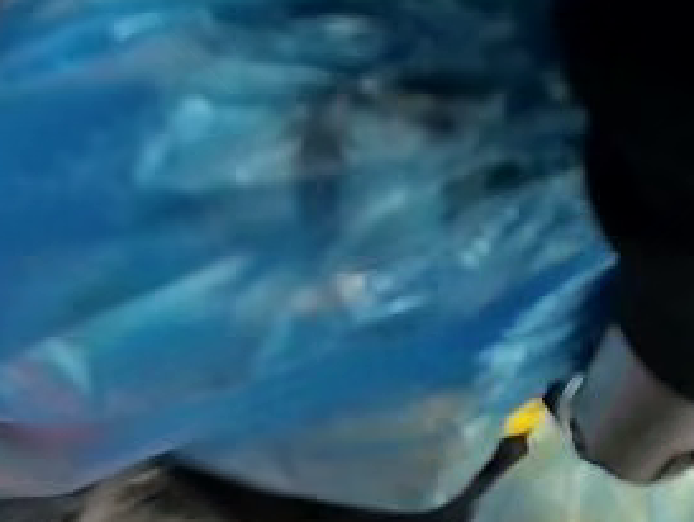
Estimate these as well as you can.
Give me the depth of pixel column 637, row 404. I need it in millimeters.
85 millimeters.
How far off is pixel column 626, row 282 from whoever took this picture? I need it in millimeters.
73 millimeters.
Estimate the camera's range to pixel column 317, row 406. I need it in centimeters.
11.3 centimeters.
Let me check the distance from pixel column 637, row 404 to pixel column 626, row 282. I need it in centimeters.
2.0 centimeters.
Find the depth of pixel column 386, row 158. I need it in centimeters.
9.0 centimeters.
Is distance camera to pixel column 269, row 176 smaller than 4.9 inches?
Yes.
